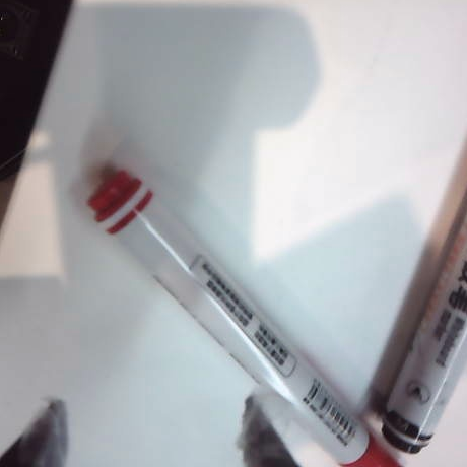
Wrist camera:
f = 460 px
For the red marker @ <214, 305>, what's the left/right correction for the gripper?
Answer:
It's 1.2 cm right.
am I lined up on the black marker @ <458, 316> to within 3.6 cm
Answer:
no
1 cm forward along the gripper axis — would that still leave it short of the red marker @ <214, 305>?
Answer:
yes
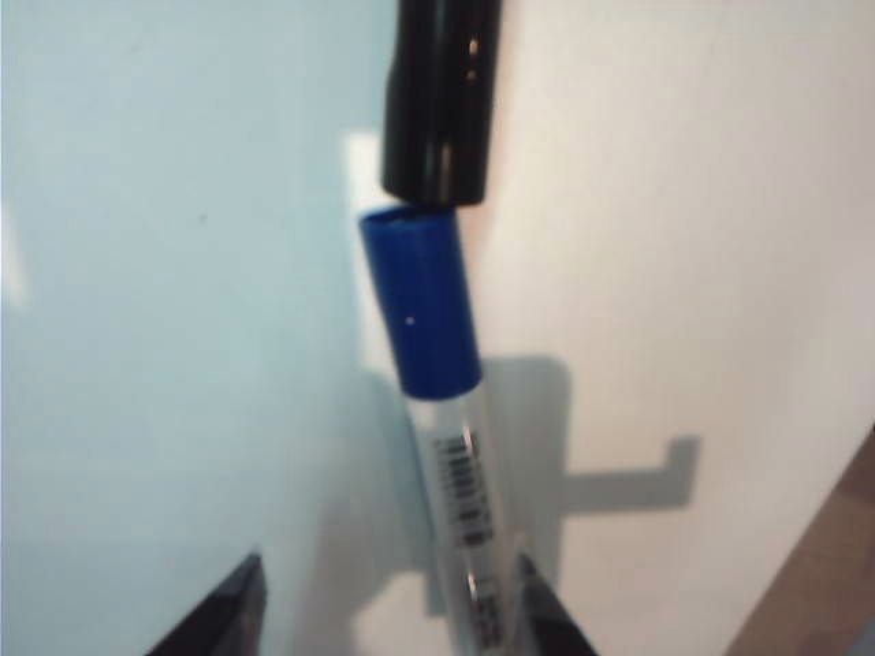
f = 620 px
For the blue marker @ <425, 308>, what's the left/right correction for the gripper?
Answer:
It's 0.5 cm right.
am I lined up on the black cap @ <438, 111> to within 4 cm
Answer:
no
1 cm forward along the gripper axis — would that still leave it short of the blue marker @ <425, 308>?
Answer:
yes
